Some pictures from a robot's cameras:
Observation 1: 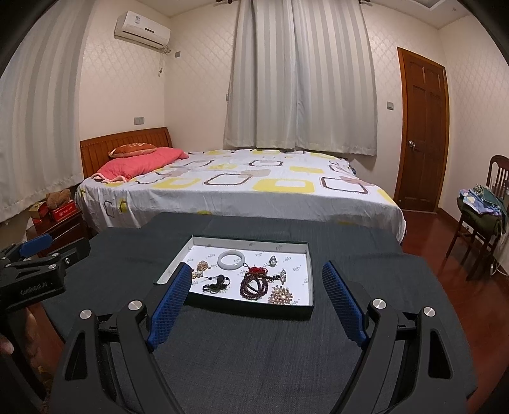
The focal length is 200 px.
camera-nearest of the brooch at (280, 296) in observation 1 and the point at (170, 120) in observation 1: The brooch at (280, 296) in observation 1.
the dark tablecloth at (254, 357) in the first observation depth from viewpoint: 0.25 m.
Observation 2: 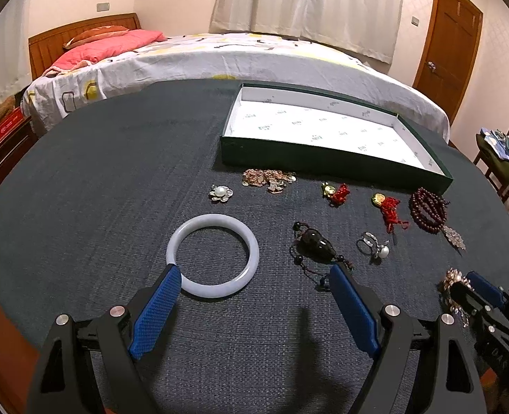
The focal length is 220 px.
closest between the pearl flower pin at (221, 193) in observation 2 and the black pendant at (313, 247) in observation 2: The black pendant.
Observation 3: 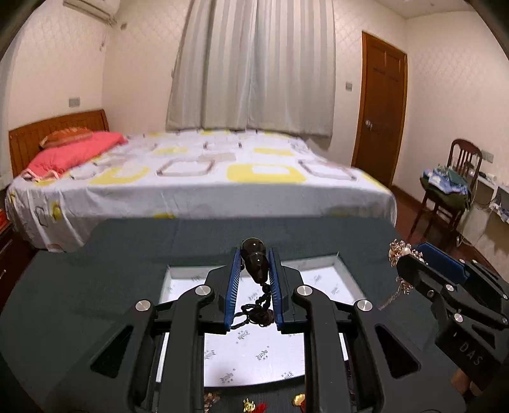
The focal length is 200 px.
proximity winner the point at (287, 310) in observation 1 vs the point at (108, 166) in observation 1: The point at (287, 310) in observation 1.
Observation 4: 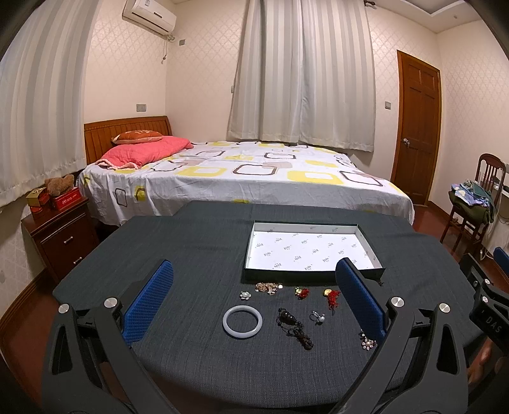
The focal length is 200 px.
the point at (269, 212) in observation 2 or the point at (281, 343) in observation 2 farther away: The point at (269, 212) in observation 2.
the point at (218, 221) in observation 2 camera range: 0.17 m.
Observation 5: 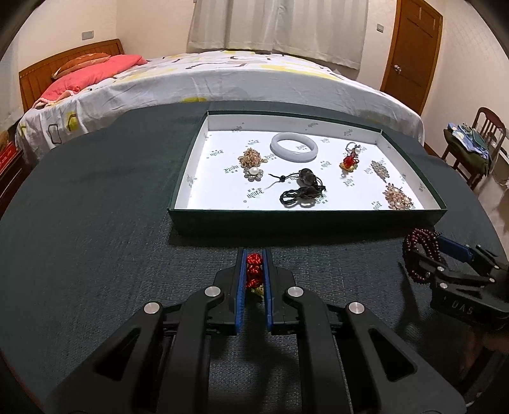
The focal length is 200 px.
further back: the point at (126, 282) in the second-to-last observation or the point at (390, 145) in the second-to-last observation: The point at (390, 145) in the second-to-last observation.
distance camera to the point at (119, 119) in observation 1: 1.47 m.
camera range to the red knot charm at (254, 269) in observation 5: 0.12 m.
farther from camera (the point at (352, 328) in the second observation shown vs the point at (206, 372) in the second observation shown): The point at (206, 372) in the second observation shown.
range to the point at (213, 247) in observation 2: 0.16 m.
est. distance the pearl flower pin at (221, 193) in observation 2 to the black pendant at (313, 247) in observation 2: 0.09 m.
